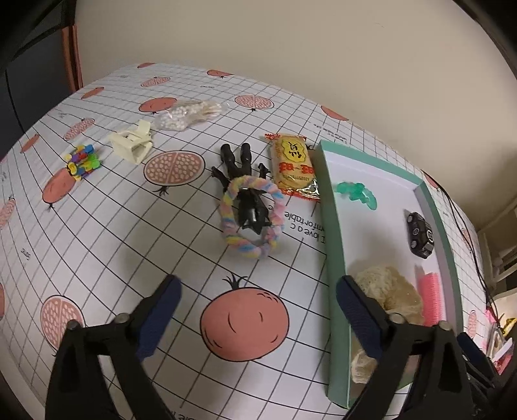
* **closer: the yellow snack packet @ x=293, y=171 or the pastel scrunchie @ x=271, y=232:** pastel scrunchie
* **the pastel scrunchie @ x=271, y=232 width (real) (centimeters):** 5.5
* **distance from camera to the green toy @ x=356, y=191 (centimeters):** 21.8
